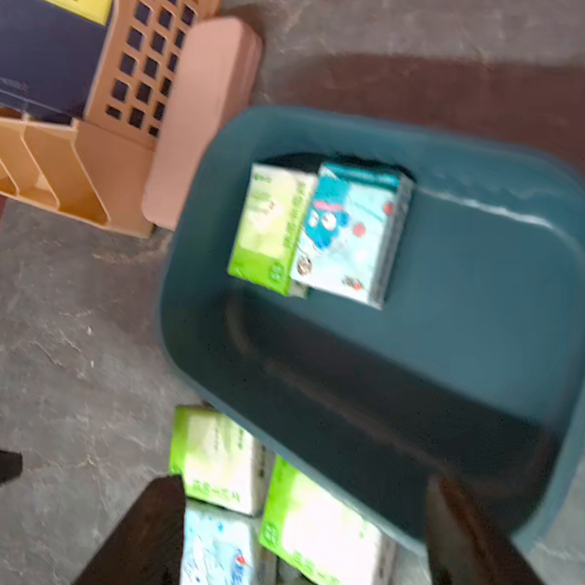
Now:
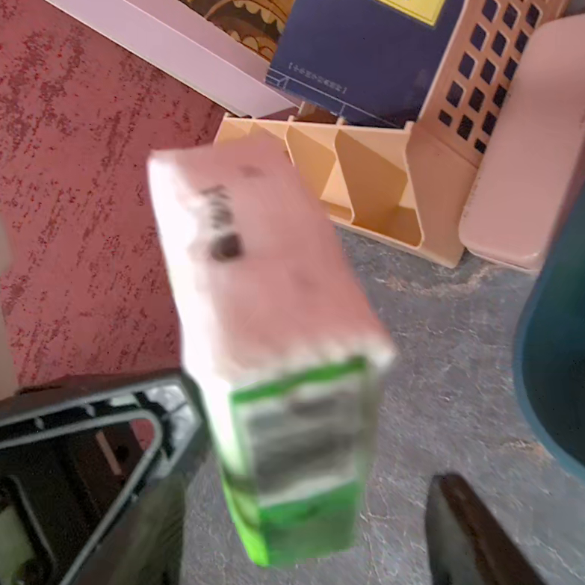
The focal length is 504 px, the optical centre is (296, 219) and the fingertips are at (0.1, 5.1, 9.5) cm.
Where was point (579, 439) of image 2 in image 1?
[204, 358]
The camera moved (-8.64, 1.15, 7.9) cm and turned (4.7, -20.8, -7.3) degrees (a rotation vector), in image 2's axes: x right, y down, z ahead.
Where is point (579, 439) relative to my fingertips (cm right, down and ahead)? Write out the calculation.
Match in image 1: (204, 358)
Lens distortion: small
Without the rotation = (204, 358) rotated by (-4.7, 20.8, 7.3) degrees = (368, 402)
Disparity in x = 368 - 579 = -211 px
Pixels from centre = 368 - 296 = 72 px
Depth = (focal length × move right - pixels from centre × move ahead) / disparity = (504 × (-8.64) - 72 × 7.9) / (-211) = (-4354.56 - 568.8) / (-211) = -4923.36 / (-211) = 23.3 cm
Right of the camera ≈ 13.1 cm
Down from the camera ≈ 9.5 cm
Offset = (right, down, depth) - fingertips = (13.1, 9.5, 23.3) - (0.1, 5.1, 9.5) = (13.0, 4.4, 13.8) cm
Would closing now pinch that exact spot? no
